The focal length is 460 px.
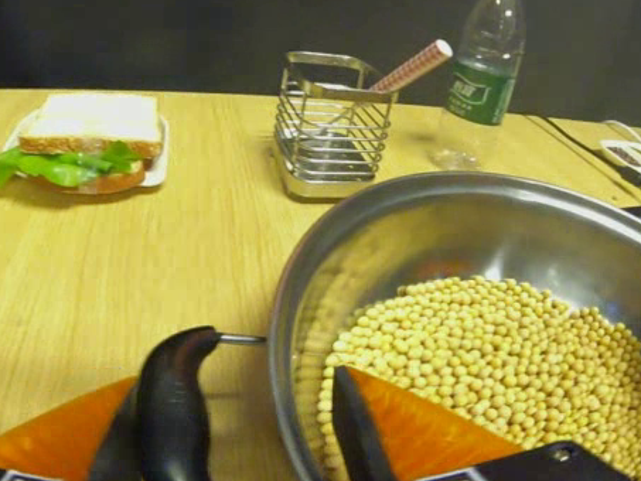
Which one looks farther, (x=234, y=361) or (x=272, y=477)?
(x=234, y=361)

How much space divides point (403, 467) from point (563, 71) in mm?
867

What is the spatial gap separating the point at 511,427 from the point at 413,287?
11.2cm

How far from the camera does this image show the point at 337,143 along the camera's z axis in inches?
15.13

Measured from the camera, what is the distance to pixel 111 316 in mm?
226

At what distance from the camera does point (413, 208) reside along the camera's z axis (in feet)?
0.802

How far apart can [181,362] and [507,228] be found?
21.7 centimetres

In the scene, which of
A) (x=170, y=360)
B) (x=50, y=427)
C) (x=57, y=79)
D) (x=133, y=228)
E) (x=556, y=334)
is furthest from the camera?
(x=57, y=79)

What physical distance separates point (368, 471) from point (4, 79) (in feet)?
2.335

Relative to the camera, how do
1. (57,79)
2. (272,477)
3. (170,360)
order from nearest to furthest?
(170,360) → (272,477) → (57,79)

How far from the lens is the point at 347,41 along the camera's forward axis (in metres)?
0.599

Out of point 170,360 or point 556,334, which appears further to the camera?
point 556,334

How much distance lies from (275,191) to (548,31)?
0.644m

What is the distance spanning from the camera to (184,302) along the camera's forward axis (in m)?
0.249

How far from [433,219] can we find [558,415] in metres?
0.146

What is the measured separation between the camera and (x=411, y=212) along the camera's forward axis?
0.245 meters

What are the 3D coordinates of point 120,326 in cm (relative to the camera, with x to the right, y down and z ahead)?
(-10.3, 5.6, 22.2)

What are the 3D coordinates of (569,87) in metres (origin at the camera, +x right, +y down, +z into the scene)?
(0.506, -0.304, 0.748)

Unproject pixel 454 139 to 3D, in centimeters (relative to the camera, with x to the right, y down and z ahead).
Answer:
(13.9, -11.0, 43.6)

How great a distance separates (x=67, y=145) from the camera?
0.906 ft

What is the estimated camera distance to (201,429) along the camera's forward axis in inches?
4.47

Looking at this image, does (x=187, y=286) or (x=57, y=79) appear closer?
(x=187, y=286)

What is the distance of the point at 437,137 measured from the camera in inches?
18.03
